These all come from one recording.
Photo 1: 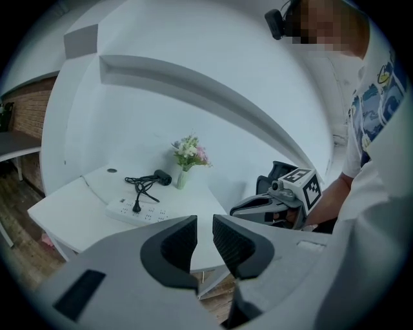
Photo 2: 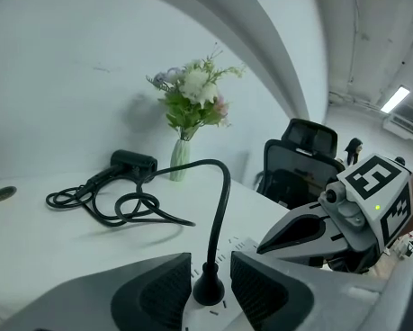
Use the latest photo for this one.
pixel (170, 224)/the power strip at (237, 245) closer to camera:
The power strip at (237, 245)
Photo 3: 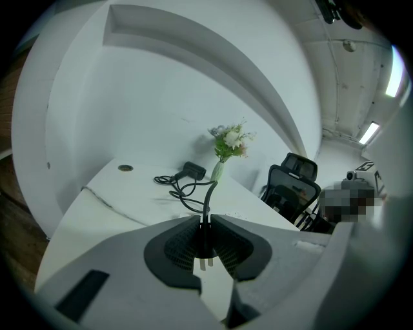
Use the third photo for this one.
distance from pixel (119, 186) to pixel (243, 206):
0.514 m
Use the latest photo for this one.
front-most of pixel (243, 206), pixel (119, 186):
Pixel (119, 186)
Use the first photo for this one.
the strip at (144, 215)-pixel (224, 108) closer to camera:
The strip at (144, 215)
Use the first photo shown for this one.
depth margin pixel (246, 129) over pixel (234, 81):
0.291 m
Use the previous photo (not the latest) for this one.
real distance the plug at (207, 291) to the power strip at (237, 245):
0.097 m
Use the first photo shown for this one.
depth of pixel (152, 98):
0.550 m
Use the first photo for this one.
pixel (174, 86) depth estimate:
0.570 m
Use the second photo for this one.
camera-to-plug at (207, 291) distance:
0.085 m
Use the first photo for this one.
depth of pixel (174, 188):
0.609 m
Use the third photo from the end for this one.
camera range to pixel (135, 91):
0.500 m
